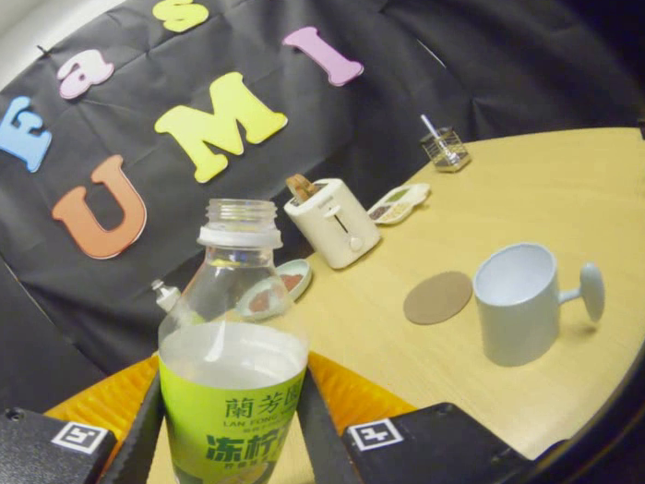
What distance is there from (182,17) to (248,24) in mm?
257

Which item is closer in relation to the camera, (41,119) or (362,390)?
(362,390)

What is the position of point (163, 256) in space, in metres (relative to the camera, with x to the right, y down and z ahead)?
(-0.448, 0.050, 0.762)

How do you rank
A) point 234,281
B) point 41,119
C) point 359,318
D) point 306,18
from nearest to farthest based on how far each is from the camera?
point 234,281, point 359,318, point 41,119, point 306,18

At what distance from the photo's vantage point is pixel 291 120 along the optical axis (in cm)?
82.6

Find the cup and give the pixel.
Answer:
(518, 304)

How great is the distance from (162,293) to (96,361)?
1.535 feet

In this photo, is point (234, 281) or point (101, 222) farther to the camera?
point (101, 222)

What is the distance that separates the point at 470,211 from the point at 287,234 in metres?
0.515

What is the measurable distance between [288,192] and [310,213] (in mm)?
298

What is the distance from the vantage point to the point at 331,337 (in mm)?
426

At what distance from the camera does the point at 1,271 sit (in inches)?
19.39

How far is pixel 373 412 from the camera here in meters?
0.086

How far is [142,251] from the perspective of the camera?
0.742 metres

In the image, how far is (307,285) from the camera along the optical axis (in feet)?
2.183

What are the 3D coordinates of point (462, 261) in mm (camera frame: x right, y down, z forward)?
(217, 34, 414)

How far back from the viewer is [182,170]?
76.1 cm

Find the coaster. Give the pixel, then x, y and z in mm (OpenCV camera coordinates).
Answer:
[437,297], at (161, 84, 376)

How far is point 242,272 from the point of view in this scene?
0.101 m

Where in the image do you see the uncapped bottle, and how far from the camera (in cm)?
(232, 359), 8.8 cm
